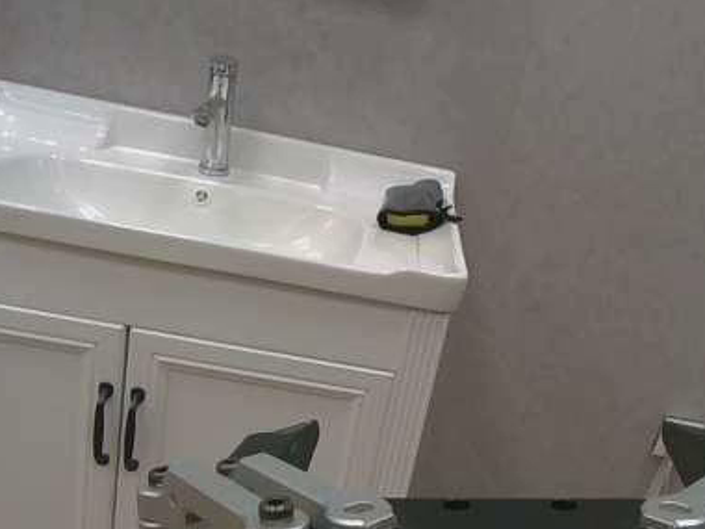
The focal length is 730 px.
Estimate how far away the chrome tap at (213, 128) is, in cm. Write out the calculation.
Physical size ≈ 19.2 cm
Edges: (211, 175), (217, 56)
Size in the image = sqrt((217 - 211)^2 + (175 - 56)^2) = 119 px
Depth = focal length * physical size / size in the image = 730 * 19.2 / 119 = 117.8 cm
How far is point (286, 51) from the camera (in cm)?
120.3
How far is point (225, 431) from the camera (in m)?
0.921
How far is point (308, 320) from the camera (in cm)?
87.5
